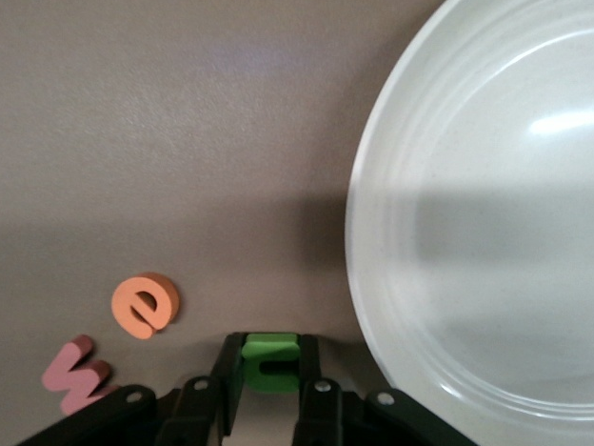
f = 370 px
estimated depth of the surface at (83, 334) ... 161 millimetres.
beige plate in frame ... True.
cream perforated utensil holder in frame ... False.
